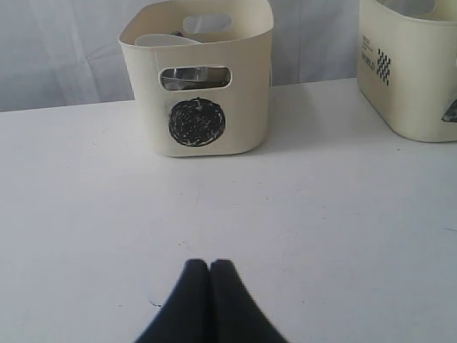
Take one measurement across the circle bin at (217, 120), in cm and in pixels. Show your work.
True size ~ 15.8 cm
Opposite edges: (130, 80), (270, 72)
Size in pixels = sqrt((270 - 130)**2 + (80 - 72)**2) = 140 px
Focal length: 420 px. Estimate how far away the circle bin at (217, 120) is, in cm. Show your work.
Depth = focal length * true size / size in pixels = 420 * 15.8 / 140 = 47.4 cm
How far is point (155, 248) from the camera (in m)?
0.39
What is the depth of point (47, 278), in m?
0.37
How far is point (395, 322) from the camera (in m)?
0.30
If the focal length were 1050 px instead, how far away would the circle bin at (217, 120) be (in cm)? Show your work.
Depth = focal length * true size / size in pixels = 1050 * 15.8 / 140 = 118.5 cm
